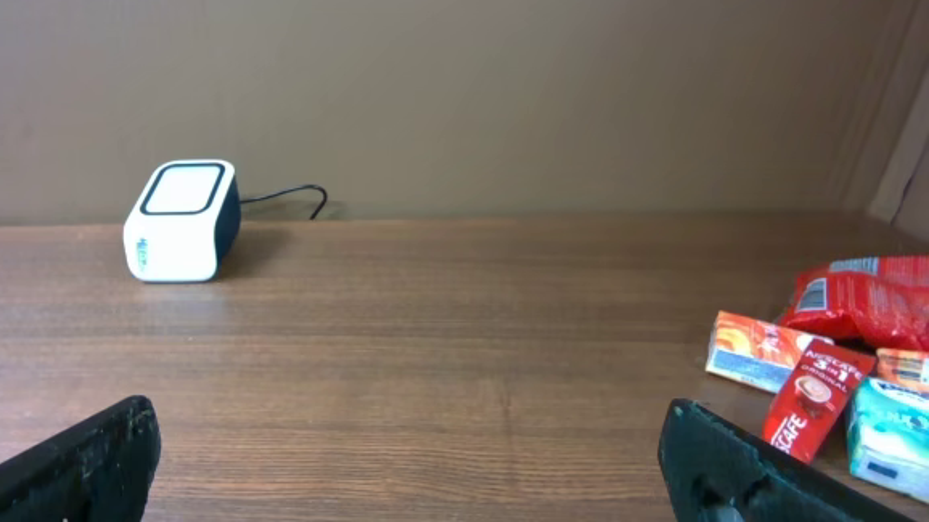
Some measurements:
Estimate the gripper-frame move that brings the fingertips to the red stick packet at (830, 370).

right by 266 mm; down by 145 mm; forward by 192 mm

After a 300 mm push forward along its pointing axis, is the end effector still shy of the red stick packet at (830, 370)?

no

